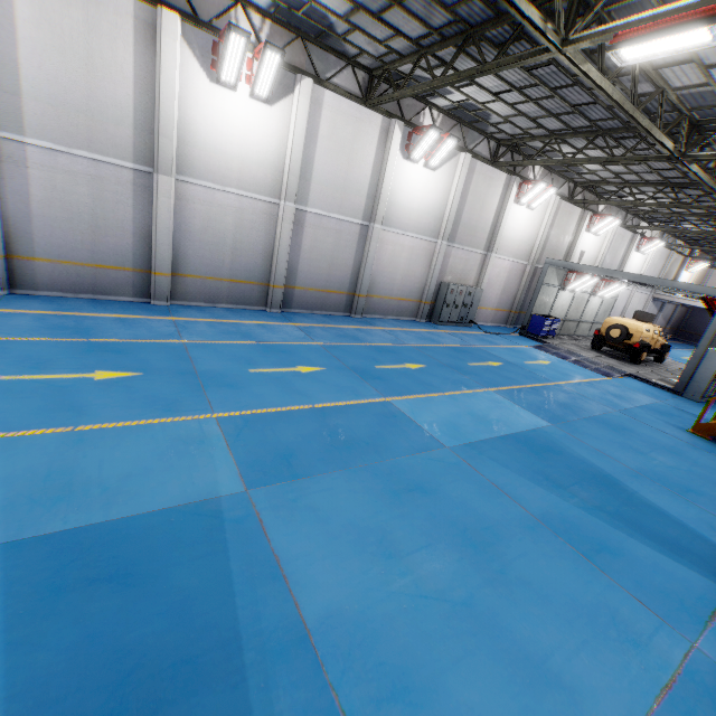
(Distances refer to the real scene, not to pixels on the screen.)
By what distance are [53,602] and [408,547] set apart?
366 centimetres

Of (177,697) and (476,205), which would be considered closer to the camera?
(177,697)

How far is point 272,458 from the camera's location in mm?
5707

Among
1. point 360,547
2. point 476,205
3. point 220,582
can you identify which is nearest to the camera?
point 220,582

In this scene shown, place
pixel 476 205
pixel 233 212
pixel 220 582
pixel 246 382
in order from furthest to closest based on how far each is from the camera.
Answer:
1. pixel 476 205
2. pixel 233 212
3. pixel 246 382
4. pixel 220 582

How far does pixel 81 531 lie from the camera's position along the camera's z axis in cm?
386

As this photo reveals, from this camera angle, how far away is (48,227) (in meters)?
10.0

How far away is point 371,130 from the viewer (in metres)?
13.8

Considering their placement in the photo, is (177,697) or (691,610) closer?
(177,697)

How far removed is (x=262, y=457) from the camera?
568cm

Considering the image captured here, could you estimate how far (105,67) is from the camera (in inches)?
371

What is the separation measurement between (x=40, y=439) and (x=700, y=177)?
2030 centimetres

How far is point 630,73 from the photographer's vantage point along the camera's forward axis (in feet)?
31.8

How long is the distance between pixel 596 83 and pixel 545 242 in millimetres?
14953

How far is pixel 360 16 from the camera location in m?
9.93

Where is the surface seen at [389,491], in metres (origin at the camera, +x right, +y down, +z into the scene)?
(0.49, 2.07, 5.54)

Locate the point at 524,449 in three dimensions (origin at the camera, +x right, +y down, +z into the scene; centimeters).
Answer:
(362, 198, 779)

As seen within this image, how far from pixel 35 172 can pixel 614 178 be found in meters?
24.6

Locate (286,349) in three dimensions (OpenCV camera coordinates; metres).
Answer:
(-2.09, -0.25, 10.55)

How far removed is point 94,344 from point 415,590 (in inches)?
332

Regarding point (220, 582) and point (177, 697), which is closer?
point (177, 697)

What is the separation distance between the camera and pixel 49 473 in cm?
450

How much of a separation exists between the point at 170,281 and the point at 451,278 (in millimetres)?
13382
